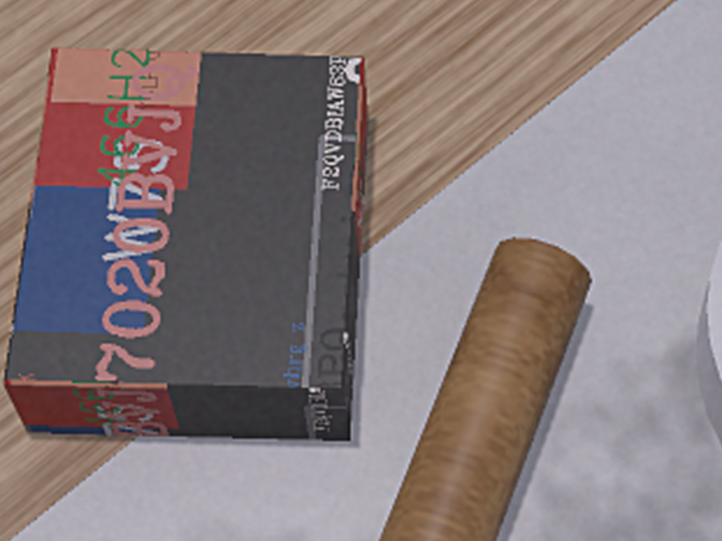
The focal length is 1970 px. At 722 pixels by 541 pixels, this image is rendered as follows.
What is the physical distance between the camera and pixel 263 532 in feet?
1.51

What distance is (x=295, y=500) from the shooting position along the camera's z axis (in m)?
0.46

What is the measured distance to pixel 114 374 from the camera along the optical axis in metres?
0.45

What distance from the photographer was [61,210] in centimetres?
46.7

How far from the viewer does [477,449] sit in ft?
1.45

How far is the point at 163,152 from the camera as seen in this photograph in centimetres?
47.3
